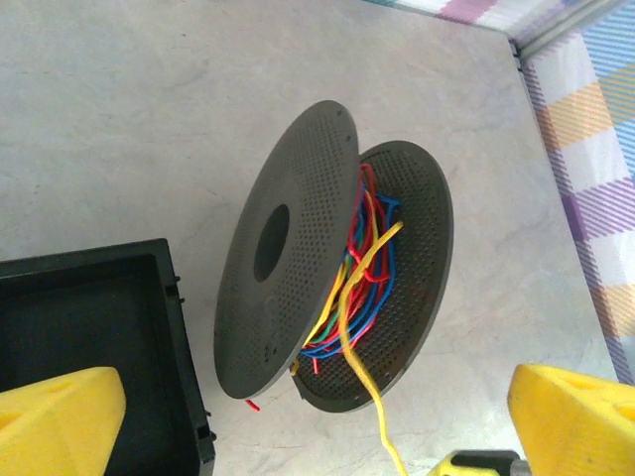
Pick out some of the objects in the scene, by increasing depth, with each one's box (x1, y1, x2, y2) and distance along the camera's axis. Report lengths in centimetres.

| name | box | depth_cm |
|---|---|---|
| yellow cord | [303, 263, 347, 347] | 20.9 |
| black cable spool | [214, 101, 452, 413] | 22.6 |
| black plastic tray | [0, 240, 214, 476] | 29.7 |
| plaid fabric | [525, 0, 635, 384] | 68.4 |

